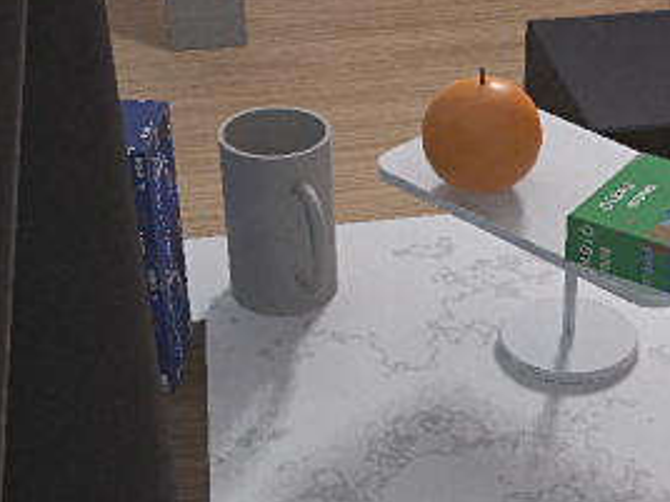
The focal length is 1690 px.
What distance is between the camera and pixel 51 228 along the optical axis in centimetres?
31.0

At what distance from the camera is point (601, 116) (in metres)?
1.973

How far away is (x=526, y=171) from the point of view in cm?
95.6

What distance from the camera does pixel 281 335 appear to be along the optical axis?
41.46 inches

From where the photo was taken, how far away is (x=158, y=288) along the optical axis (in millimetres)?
965

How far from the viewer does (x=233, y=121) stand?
41.69 inches

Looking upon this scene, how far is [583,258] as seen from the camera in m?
0.903

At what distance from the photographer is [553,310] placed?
1051 millimetres

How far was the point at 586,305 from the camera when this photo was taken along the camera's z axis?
41.54 inches
